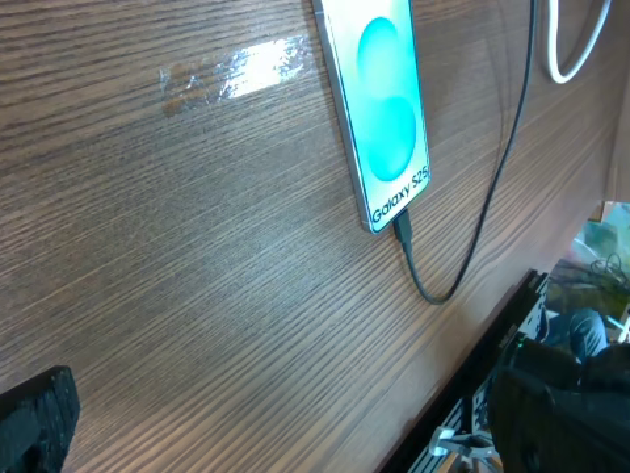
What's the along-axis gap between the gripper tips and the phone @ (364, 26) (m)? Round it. I'd say 0.17 m.
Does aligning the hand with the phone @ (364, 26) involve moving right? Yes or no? Yes.
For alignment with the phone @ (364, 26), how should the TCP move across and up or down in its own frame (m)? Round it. Go 0.04 m to the right and 0.07 m up.
